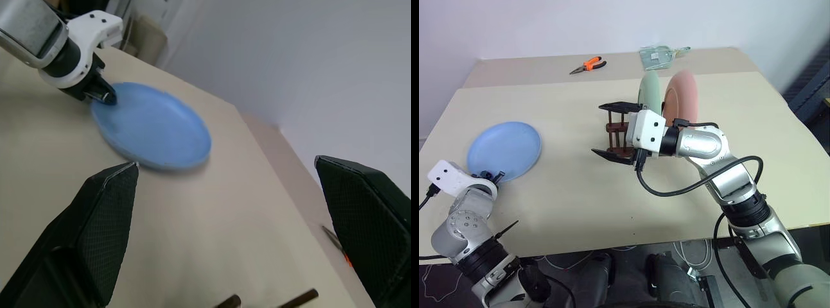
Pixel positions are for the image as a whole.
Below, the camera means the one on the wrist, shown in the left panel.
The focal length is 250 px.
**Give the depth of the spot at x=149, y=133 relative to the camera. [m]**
About 0.412 m

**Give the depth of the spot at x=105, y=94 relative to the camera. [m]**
About 0.347 m

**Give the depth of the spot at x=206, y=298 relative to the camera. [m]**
About 0.262 m

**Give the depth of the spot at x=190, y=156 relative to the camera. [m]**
About 0.416 m

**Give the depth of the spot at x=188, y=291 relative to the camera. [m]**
About 0.258 m

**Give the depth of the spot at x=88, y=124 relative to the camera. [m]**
About 0.349 m

